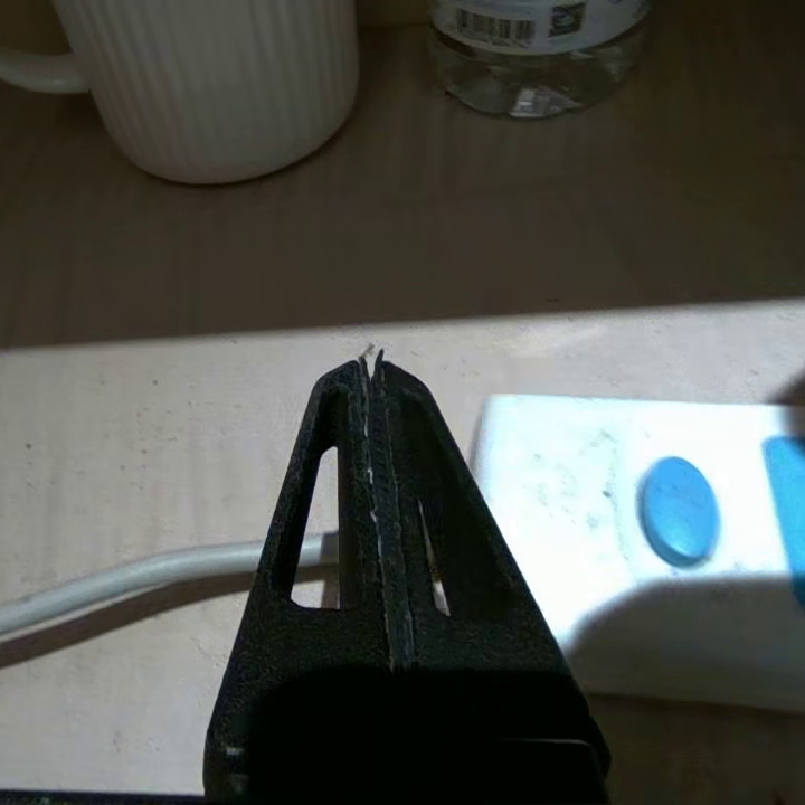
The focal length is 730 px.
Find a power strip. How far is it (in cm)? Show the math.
Position in the image: (751, 558)
Opposite edges: (739, 704), (753, 405)
Size in pixels = √((753 - 739)² + (704 - 405)²) = 299 px
Actual size ≈ 5.6 cm
Depth = focal length · actual size / size in pixels = 730 · 5.6 / 299 = 13.7 cm
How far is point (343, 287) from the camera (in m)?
0.208
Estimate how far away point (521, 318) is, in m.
0.193
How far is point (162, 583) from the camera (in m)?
0.161
